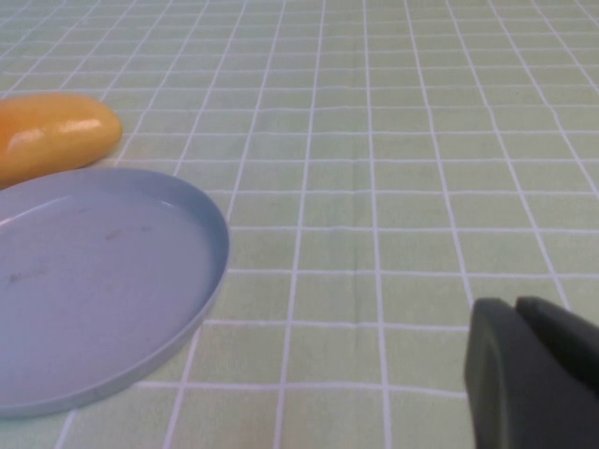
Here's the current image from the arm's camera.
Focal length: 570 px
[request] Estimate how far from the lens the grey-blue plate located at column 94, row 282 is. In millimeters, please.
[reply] 343 mm.
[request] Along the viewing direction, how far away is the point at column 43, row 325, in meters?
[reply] 0.318 m.
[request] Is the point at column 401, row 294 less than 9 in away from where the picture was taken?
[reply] No.
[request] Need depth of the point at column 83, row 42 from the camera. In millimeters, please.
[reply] 657 mm.
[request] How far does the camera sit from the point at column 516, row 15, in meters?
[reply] 0.689 m.
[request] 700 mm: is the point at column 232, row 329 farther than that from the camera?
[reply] No.
